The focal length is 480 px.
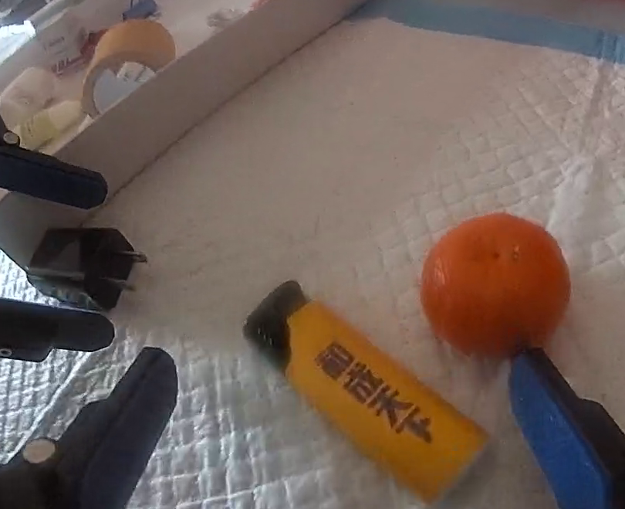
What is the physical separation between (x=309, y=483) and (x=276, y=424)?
2.1 cm

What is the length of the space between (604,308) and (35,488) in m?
0.148

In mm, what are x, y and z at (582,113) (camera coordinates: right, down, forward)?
(113, -58, 170)

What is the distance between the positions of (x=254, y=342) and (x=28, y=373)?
0.107 meters

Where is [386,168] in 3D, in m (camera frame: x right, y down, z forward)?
(0.029, -0.033, 0.181)

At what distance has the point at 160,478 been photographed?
0.433 ft

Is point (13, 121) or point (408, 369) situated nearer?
point (408, 369)

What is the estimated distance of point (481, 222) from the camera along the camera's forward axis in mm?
121

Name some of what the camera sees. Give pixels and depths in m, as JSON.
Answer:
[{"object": "yellow lighter", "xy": [367, 400], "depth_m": 0.118}, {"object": "orange", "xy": [494, 284], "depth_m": 0.111}]

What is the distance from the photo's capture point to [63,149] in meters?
0.186

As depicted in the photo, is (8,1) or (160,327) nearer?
(160,327)

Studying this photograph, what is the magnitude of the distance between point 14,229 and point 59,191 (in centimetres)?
3.8

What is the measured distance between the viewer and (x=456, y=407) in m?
0.122

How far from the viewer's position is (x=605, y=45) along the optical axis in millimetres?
191

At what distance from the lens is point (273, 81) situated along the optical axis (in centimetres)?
24.2

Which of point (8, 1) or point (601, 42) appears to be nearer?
point (601, 42)

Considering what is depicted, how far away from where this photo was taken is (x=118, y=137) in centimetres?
20.4

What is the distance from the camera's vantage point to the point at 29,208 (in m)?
0.189
